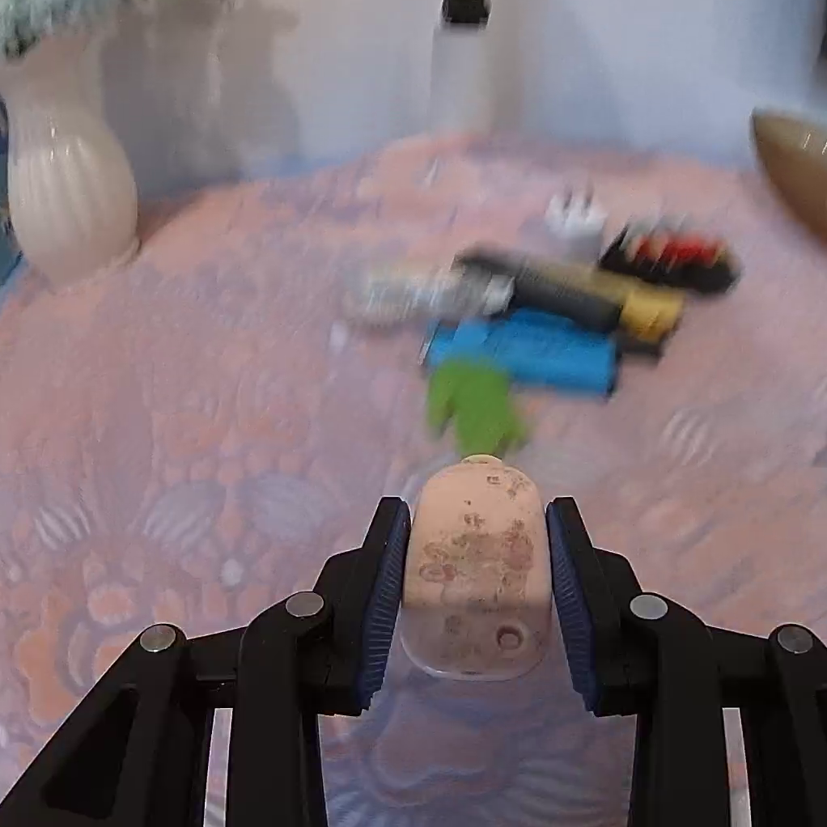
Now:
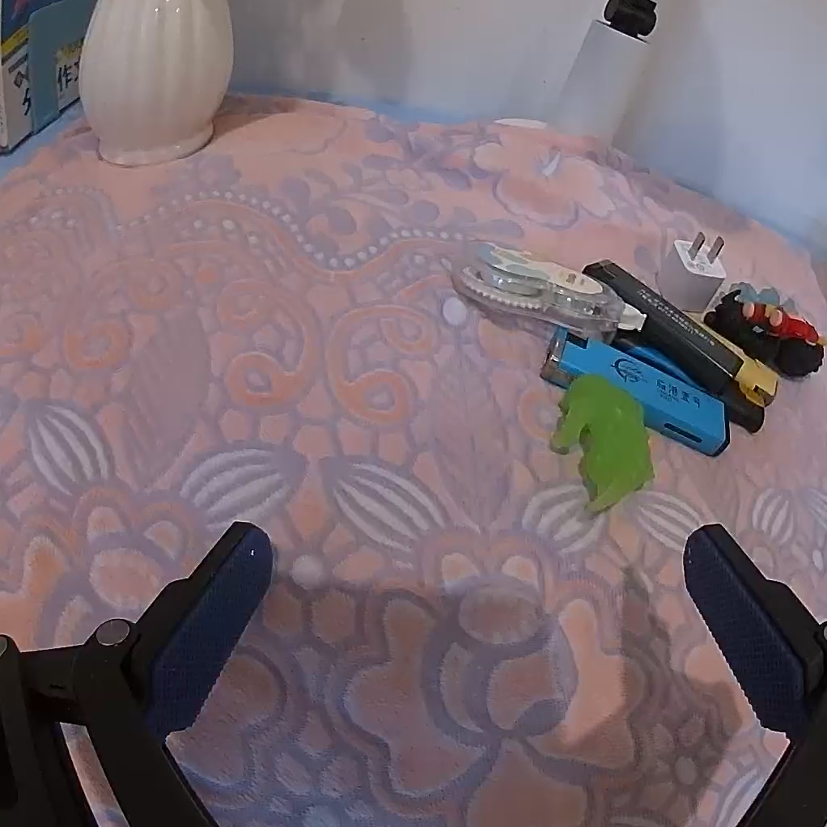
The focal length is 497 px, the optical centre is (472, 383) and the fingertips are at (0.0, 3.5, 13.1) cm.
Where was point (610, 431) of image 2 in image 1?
[473, 404]
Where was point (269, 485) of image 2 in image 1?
[202, 512]
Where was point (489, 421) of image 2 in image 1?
[372, 420]
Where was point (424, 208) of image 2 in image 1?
[316, 253]
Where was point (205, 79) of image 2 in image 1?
[112, 207]
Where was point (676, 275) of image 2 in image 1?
[559, 237]
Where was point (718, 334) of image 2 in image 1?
[608, 279]
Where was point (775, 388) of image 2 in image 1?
[680, 312]
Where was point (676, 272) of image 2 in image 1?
[559, 234]
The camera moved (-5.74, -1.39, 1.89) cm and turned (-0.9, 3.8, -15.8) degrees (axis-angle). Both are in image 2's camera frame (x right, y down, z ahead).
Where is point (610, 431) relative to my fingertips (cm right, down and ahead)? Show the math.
Match in image 1: (473, 404)
Lens distortion: small
Corrected for the turn = (473, 404) rotated by (0.9, -3.8, 15.8) degrees = (436, 391)
Disparity in x = 436 - 610 = -174 px
Pixels from centre = 436 - 472 = -36 px
Depth = (focal length * move right - pixels from centre * move ahead) / disparity = (497 * (-5.74) - (-36) * 1.89) / (-174) = (-2852.78 - (-68.04)) / (-174) = -2784.74 / (-174) = 16.0 cm
Right of the camera: about 4.6 cm
Down from the camera: about 1.6 cm
From the fingertips = (right, down, depth) - fingertips = (4.6, 1.6, 16.0) - (0.0, 3.5, 13.1) = (4.6, -1.9, 2.9) cm
Would the fingertips close on that exact spot? no
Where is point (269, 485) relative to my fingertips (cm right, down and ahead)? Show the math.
Match in image 1: (202, 512)
Lens distortion: too large to triangulate
Depth: about 12.5 cm
Right of the camera: about -5.5 cm
Down from the camera: about 2.8 cm
From the fingertips = (right, down, depth) - fingertips = (-5.5, 2.8, 12.5) - (0.0, 3.5, 13.1) = (-5.5, -0.7, -0.6) cm
Would the fingertips close on that exact spot? no
